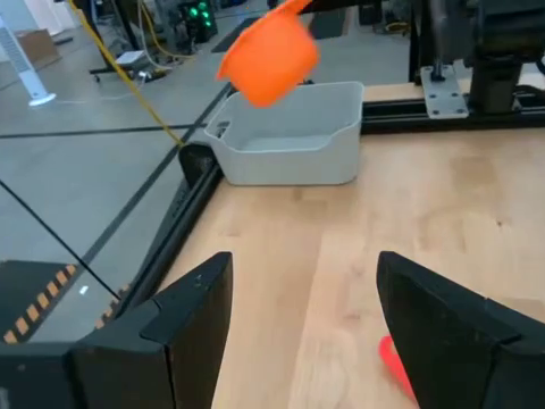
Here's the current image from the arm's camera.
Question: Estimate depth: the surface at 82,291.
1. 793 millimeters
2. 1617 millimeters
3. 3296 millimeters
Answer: 2

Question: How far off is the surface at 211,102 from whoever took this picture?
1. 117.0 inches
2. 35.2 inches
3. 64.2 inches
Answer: 1

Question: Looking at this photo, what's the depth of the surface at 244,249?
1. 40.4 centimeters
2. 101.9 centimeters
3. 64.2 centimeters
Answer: 1

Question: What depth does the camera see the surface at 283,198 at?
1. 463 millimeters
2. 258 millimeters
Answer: 1

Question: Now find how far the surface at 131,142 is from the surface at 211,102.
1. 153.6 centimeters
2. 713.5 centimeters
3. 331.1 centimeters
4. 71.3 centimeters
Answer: 4

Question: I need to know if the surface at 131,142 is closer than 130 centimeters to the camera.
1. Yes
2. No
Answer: 2

